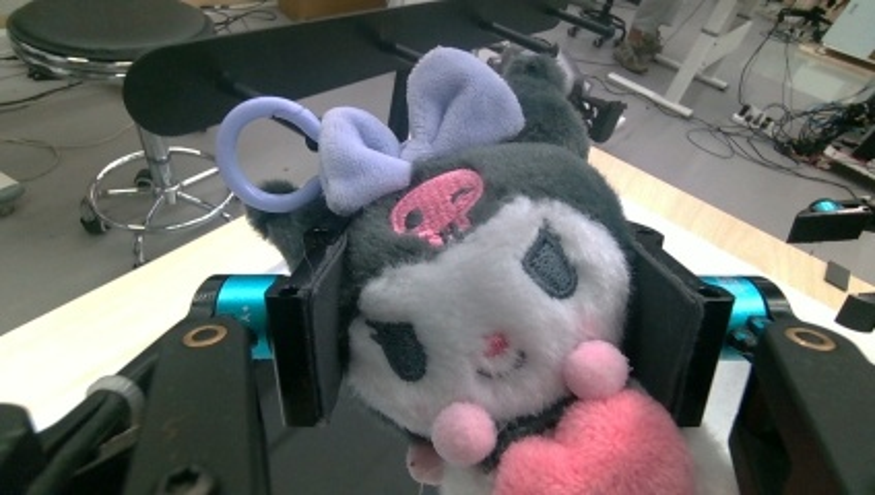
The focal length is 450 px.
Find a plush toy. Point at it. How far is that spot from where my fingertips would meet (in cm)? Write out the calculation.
Where the fingertips would meet: pixel (475, 277), depth ≈ 11.4 cm
Plush toy: pixel (488, 279), depth ≈ 8.2 cm
Forward = object depth - fingertip depth = 8.2 - 11.4 = -3.2 cm
Right of the fingertips ≈ 0.0 cm
Down from the fingertips ≈ -0.2 cm
Straight-line distance = sqrt(forward^2 + right^2 + down^2) = sqrt((-3.2)^2 + 0.0^2 + (-0.2)^2) = 3.2 cm
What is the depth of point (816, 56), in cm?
325.3
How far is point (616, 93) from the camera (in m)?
2.617
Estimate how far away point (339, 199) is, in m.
0.098
